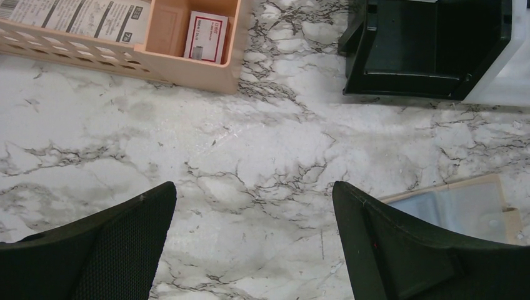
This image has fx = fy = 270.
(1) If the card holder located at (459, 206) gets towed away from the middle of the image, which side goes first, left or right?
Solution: right
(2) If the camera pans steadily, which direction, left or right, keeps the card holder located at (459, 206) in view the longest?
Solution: right
